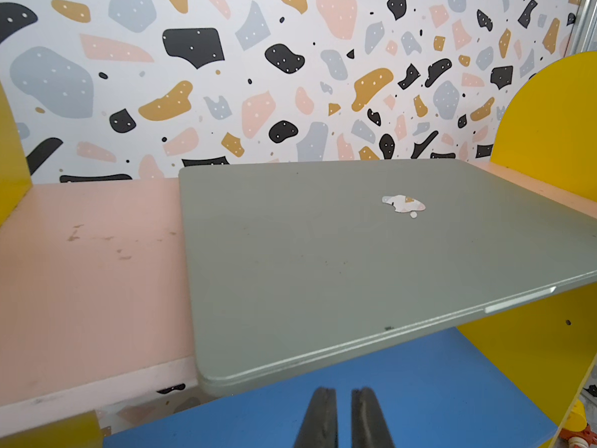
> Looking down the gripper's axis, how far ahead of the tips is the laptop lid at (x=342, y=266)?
7.3cm.
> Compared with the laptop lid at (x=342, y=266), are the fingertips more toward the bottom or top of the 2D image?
Bottom.
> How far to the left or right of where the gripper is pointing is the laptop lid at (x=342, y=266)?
Left by 0.3cm.
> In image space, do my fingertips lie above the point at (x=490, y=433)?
Yes.
